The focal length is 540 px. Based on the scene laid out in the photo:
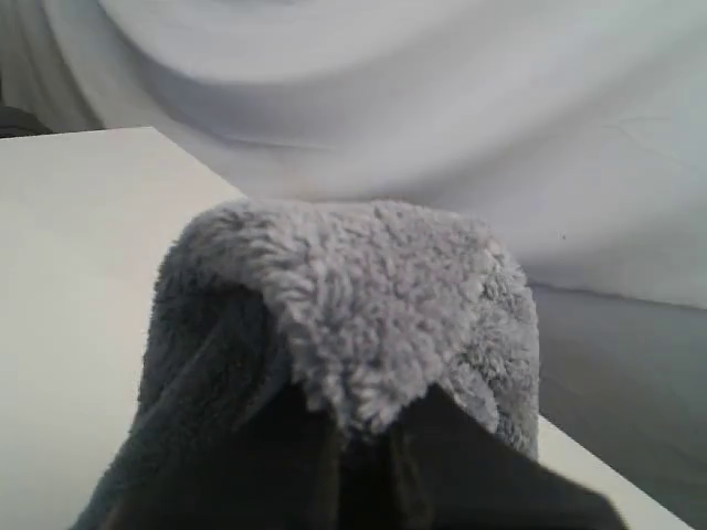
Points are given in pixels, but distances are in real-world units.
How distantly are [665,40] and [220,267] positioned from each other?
2.326 ft

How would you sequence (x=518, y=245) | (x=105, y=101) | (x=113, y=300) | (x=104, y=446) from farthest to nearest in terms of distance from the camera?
(x=105, y=101) → (x=518, y=245) → (x=113, y=300) → (x=104, y=446)

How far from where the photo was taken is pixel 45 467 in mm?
386

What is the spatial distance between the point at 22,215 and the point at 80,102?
2.567ft

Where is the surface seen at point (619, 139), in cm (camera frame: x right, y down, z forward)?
(34.2, -13.2, 70.6)

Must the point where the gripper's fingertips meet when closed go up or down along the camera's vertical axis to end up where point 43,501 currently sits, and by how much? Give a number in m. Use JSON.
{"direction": "down", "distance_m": 0.139}

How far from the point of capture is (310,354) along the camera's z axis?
0.09 m

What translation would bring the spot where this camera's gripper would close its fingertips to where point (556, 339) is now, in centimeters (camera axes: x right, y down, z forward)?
(31.1, 11.5, 72.0)

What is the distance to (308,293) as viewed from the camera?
3.48 inches

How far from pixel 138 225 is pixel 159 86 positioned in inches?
21.93

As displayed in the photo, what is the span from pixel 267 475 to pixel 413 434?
22mm

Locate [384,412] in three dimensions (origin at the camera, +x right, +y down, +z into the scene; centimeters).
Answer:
(0.5, 2.5, 8.0)

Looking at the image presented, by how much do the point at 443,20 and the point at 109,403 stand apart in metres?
0.63

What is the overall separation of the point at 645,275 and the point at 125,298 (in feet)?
2.11

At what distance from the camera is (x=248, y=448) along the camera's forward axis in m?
0.07

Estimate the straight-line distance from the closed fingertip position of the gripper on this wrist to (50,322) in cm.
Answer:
48.0

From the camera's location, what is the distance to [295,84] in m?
0.93

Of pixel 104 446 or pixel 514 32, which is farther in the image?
pixel 514 32

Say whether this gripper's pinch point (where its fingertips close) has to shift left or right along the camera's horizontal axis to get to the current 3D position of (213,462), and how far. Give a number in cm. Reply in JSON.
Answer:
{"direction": "left", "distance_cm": 1.8}

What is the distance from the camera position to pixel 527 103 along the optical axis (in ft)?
2.51

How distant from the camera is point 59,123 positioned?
1.41 meters

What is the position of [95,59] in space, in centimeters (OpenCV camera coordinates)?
(-57.0, -40.7, 121.8)

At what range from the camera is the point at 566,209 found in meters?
0.77

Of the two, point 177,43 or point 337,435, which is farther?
point 177,43

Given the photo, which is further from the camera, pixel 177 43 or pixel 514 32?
pixel 177 43

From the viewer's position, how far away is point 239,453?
0.07m

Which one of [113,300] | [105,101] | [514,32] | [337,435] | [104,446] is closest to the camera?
[337,435]
